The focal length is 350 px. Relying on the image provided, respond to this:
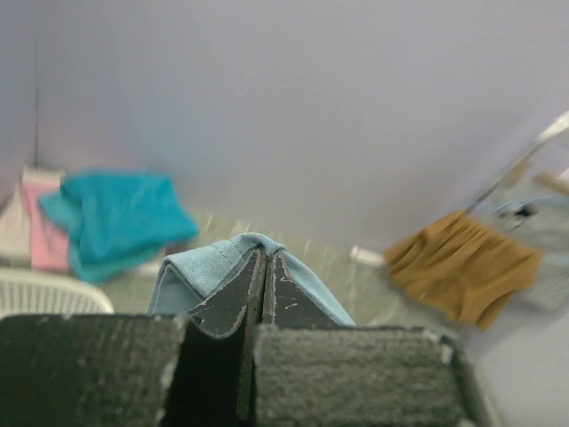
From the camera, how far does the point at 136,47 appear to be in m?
0.621

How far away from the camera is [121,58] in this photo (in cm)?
63.0

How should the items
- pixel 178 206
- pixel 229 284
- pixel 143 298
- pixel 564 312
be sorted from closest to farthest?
pixel 229 284 < pixel 143 298 < pixel 178 206 < pixel 564 312

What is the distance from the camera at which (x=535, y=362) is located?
825 millimetres

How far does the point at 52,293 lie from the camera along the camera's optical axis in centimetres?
53.3

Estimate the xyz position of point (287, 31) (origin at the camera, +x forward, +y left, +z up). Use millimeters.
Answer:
(621, -8, 331)

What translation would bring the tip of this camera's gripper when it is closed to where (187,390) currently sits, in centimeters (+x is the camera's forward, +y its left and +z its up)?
(-10.8, 0.5, -0.3)

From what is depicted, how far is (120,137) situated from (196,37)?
27.4 cm

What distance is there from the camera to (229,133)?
29.64 inches

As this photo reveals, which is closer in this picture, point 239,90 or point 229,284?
point 229,284

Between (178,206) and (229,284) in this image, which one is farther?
(178,206)

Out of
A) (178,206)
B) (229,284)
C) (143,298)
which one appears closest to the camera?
(229,284)

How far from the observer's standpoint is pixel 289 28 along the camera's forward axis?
61.7 centimetres

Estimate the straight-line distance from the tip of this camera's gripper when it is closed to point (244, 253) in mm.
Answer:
13

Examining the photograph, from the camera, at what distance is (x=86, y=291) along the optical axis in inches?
21.15

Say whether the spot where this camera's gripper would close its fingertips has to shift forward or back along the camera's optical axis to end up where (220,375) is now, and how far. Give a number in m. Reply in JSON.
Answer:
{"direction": "back", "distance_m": 0.098}

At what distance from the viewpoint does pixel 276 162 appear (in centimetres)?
81.1

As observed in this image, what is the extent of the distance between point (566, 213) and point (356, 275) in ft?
1.606

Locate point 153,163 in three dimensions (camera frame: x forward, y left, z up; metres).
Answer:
(0.788, 0.295, 0.119)

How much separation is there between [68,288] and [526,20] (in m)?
0.920

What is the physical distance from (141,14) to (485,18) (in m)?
0.613

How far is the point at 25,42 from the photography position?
571mm

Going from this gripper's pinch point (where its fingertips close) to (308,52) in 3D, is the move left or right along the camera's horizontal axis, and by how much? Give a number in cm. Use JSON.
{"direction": "right", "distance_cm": 5.2}

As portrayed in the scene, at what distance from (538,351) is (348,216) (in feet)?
1.824

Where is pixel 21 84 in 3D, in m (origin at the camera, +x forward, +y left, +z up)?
(0.597, 0.454, 0.227)

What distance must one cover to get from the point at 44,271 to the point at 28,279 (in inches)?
3.40

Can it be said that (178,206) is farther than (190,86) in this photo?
Yes
